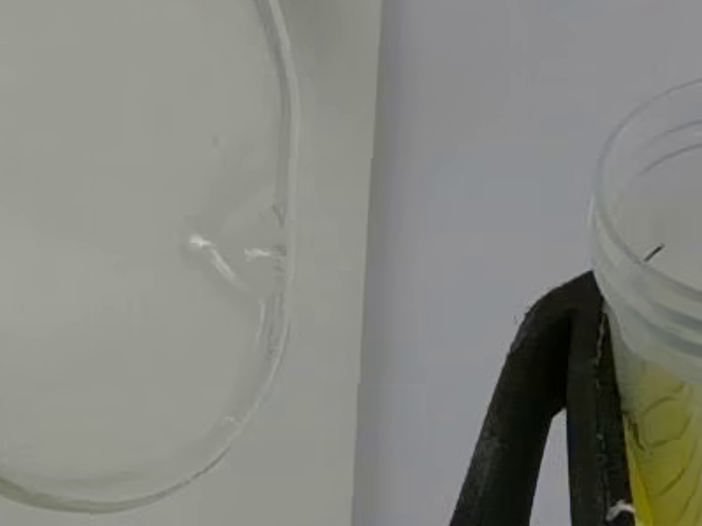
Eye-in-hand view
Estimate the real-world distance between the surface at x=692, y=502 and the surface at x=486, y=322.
Looks like 297 mm.
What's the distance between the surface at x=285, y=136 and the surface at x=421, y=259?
74 mm
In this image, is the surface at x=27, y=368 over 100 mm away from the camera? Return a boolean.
true
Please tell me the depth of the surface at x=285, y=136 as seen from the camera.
About 380 mm from the camera.
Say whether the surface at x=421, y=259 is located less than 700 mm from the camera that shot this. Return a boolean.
true
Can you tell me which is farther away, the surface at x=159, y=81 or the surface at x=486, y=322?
Farther: the surface at x=486, y=322
